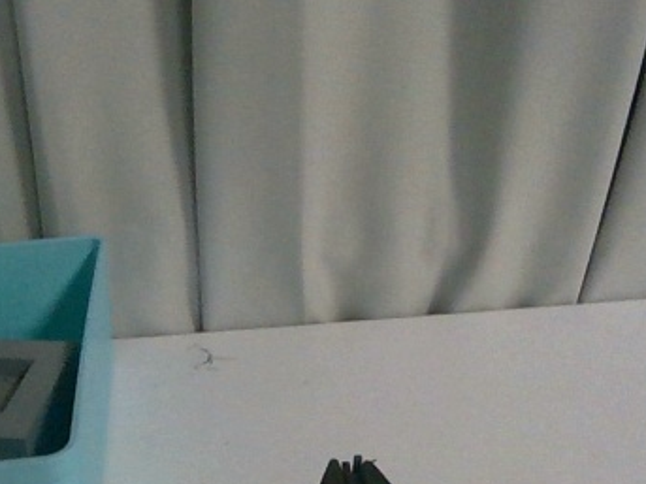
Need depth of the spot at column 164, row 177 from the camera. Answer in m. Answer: 0.542 m
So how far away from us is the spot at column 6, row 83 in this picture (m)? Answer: 0.493 m
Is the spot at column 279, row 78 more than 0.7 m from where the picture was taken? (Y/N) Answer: N
